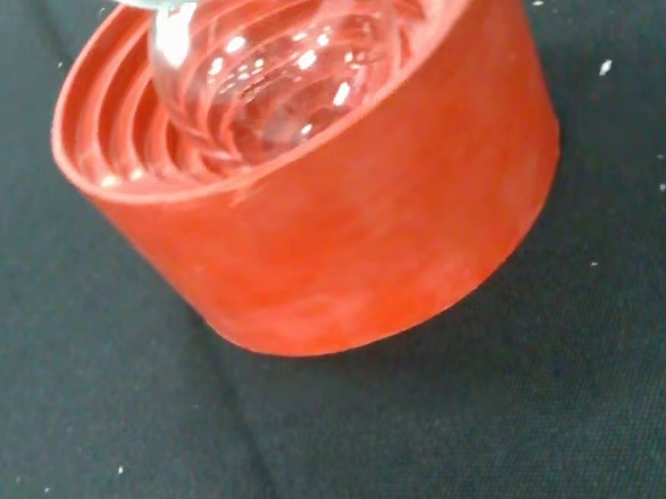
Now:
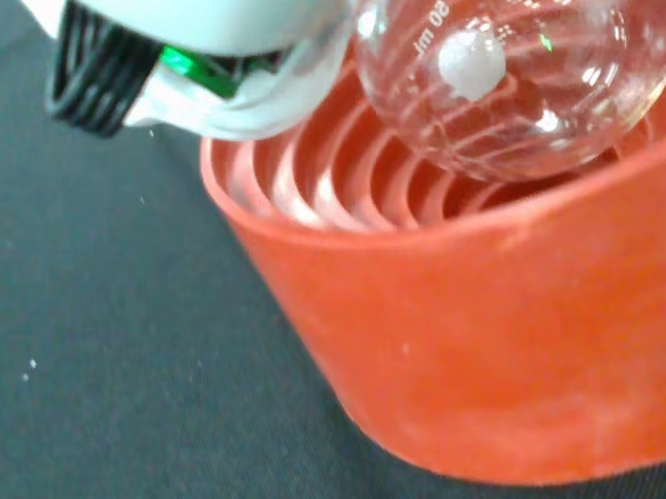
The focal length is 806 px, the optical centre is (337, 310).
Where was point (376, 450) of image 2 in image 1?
[217, 338]
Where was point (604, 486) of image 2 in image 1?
[359, 354]
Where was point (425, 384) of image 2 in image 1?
[221, 292]
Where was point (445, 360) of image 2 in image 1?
[226, 276]
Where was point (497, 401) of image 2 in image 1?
[269, 301]
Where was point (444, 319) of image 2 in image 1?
[214, 249]
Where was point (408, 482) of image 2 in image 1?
[236, 360]
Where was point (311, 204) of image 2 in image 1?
[144, 158]
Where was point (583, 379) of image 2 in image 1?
[318, 284]
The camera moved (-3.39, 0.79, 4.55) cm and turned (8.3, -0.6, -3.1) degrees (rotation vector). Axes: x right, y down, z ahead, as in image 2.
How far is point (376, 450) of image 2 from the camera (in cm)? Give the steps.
In image 1: (217, 338)
Lens distortion: small
Corrected for the turn = (217, 338) rotated by (-8.3, 0.6, 3.1) degrees = (219, 450)
Parallax in x = 219 - 376 = -157 px
Pixels from centre = 219 - 337 = -118 px
Depth = (focal length * move right - pixels from centre * move ahead) / parallax = (806 * (-3.39) - (-118) * 4.55) / (-157) = (-2732.34 - (-536.9)) / (-157) = -2195.44 / (-157) = 14.0 cm
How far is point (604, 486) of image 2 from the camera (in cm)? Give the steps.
In image 1: (359, 354)
Lens distortion: small
Corrected for the turn = (359, 354) rotated by (-8.3, 0.6, 3.1) degrees = (362, 474)
Parallax in x = 362 - 604 = -242 px
Pixels from centre = 362 - 337 = 25 px
Depth = (focal length * move right - pixels from centre * move ahead) / parallax = (806 * (-3.39) - 25 * 4.55) / (-242) = (-2732.34 - 113.75) / (-242) = -2846.09 / (-242) = 11.8 cm
